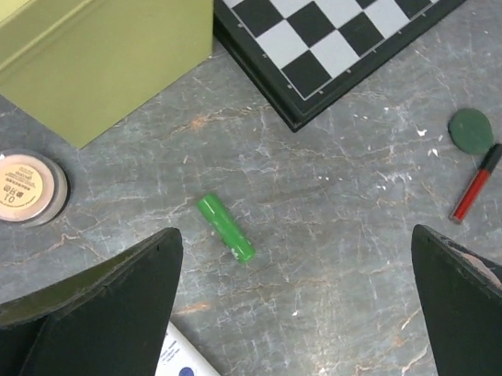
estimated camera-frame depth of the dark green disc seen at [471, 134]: 43.0cm
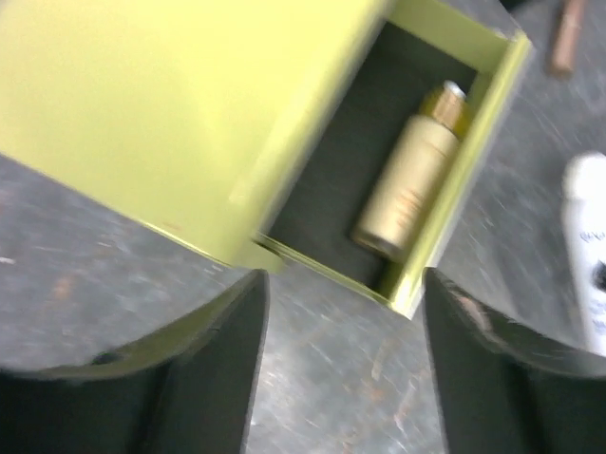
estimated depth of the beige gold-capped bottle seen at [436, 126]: 32.7cm
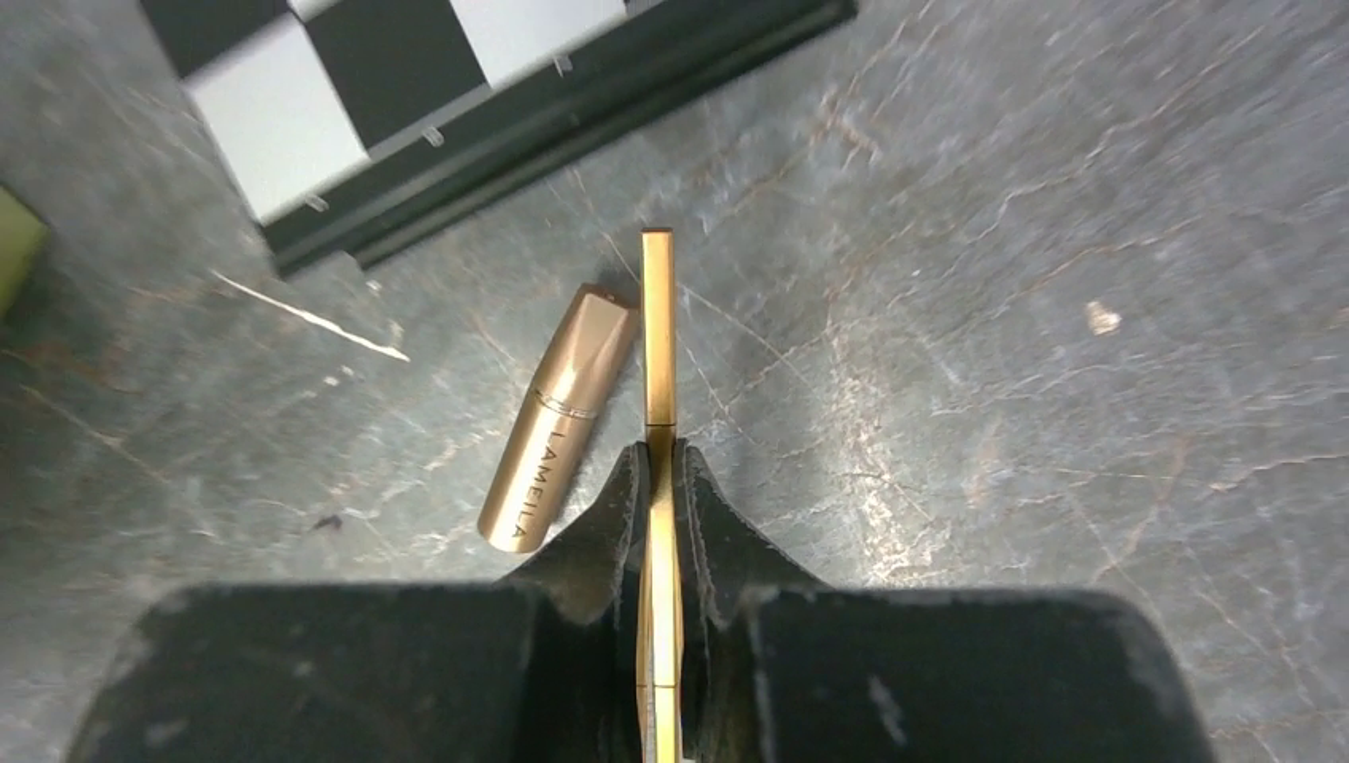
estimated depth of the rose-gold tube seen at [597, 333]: 18.8cm
